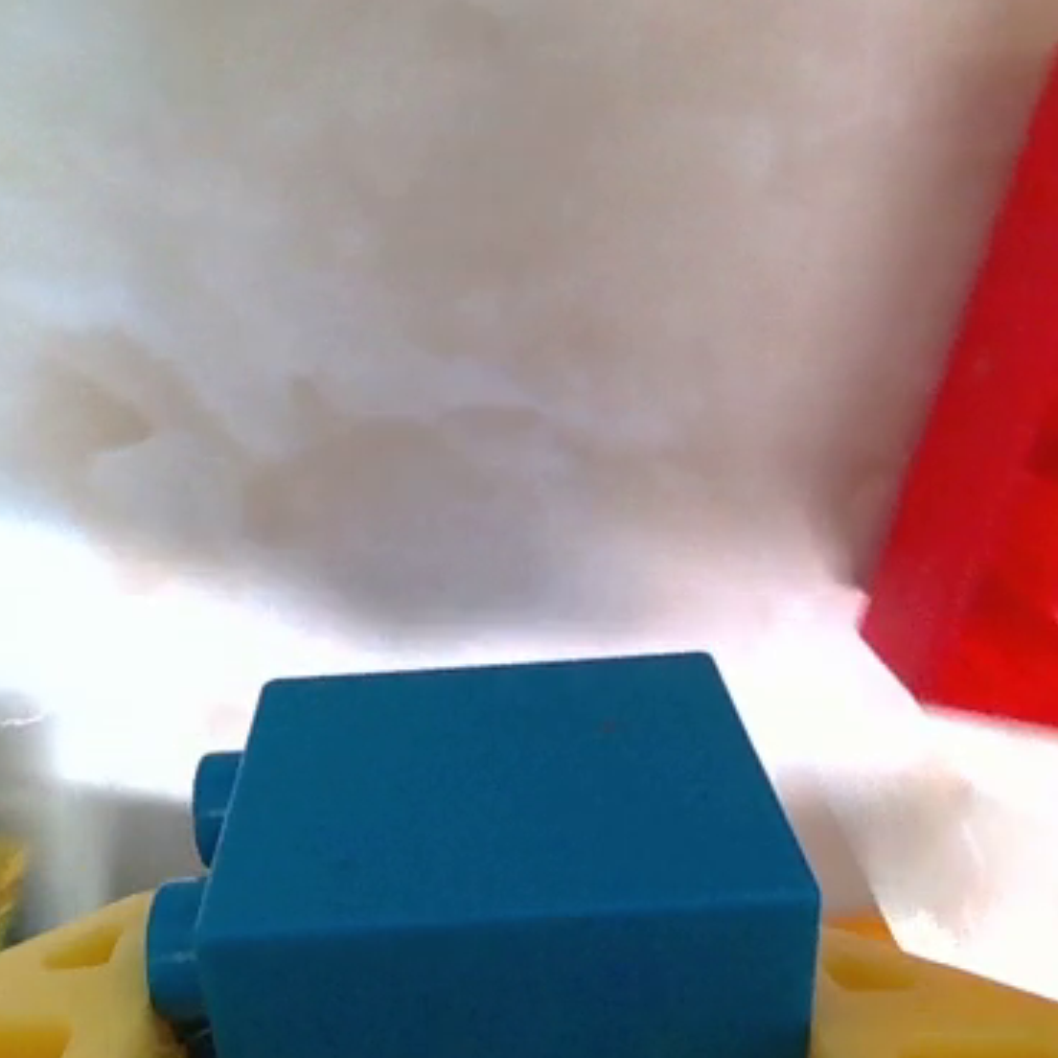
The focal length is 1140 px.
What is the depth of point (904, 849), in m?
0.141
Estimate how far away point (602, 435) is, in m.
0.124
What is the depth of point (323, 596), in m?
0.129
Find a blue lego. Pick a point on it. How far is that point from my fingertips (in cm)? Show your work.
Where the fingertips would meet: at (491, 971), depth: about 9.4 cm
Blue lego: at (490, 953), depth: about 6.8 cm
Ahead = object depth - fingertip depth = 6.8 - 9.4 = -2.6 cm
Right of the fingertips: about 0.0 cm
Down from the fingertips: about -1.0 cm
Total distance = sqrt(ahead^2 + right^2 + down^2) = sqrt((-2.6)^2 + 0.0^2 + (-1.0)^2) = 2.8 cm
